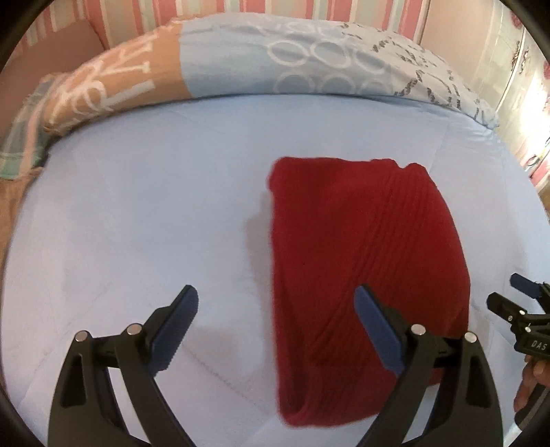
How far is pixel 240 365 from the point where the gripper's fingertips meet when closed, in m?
0.111

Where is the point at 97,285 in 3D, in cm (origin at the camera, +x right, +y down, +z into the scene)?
(-23.4, 7.8, 19.8)

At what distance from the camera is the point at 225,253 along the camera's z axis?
0.228m

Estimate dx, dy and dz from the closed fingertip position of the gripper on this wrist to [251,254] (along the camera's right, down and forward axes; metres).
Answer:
(-0.026, -0.004, 0.098)

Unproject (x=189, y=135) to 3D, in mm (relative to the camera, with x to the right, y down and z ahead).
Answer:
(-155, -165, 337)

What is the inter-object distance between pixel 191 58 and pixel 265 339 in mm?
519

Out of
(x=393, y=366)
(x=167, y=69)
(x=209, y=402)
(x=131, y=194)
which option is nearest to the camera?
(x=393, y=366)

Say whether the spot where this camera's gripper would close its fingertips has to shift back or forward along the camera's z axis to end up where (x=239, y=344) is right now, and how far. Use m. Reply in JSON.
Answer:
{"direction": "forward", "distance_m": 0.050}

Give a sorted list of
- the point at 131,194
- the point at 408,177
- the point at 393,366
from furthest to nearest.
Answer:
the point at 131,194
the point at 408,177
the point at 393,366

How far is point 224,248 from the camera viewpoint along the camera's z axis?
23.2 centimetres

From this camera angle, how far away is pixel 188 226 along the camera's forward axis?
246mm

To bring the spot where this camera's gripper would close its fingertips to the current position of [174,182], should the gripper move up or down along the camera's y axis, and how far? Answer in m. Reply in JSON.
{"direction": "up", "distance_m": 0.099}

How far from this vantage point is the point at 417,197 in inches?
7.22

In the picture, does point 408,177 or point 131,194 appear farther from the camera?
point 131,194

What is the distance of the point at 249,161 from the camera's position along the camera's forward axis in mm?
301

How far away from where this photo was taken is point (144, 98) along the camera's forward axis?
36.4 centimetres

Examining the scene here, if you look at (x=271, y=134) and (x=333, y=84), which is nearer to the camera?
(x=271, y=134)

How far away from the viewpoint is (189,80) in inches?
13.83

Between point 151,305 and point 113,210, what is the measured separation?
170 mm

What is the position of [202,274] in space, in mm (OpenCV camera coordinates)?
(-78, 52, 215)

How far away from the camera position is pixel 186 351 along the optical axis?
6.85 inches

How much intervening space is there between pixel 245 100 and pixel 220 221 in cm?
30.6

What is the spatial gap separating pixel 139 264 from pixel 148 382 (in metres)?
0.218

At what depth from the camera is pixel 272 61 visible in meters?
0.348

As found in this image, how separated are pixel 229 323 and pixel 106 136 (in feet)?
1.678

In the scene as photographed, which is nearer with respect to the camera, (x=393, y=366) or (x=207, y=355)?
(x=393, y=366)

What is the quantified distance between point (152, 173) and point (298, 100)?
12.98 inches
